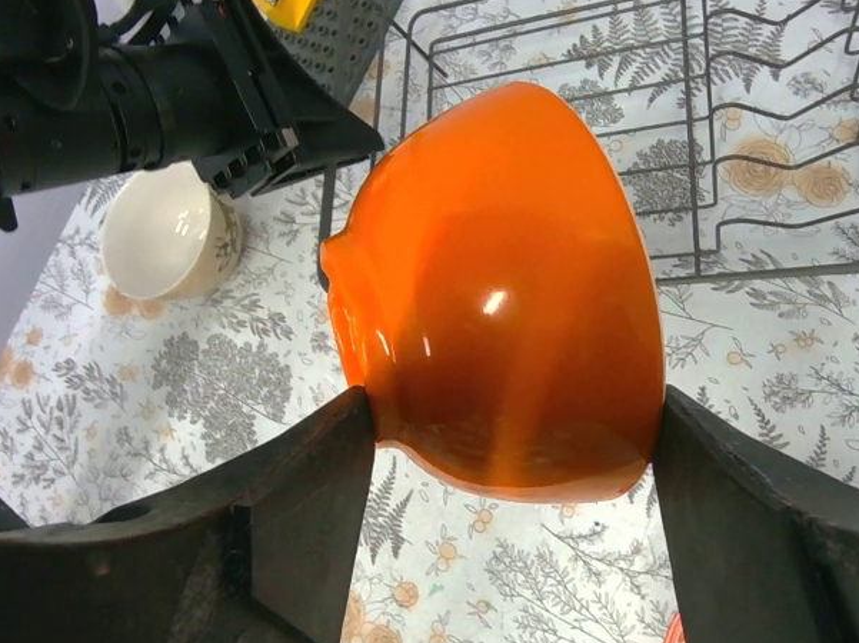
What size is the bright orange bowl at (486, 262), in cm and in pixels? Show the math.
Actual size ≈ 8.8 cm
Opposite edges: (445, 113), (542, 500)
Size in pixels = sqrt((542 - 445)^2 + (500 - 113)^2) = 399 px
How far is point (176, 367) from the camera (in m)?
0.538
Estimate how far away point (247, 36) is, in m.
0.316
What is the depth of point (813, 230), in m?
0.387
